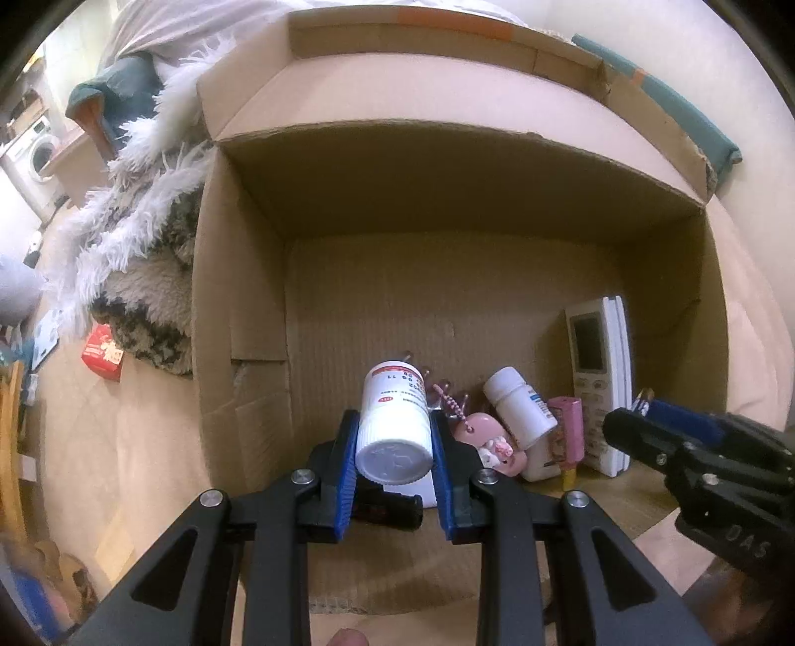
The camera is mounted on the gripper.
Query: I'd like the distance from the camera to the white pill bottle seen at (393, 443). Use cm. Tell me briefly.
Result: Close to 9.1 centimeters.
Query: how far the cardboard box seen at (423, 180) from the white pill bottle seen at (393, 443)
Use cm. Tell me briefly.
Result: About 11.3 centimeters.
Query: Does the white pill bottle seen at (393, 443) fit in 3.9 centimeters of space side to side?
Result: yes
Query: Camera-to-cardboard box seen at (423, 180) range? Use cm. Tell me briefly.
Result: That's 12.9 centimeters.
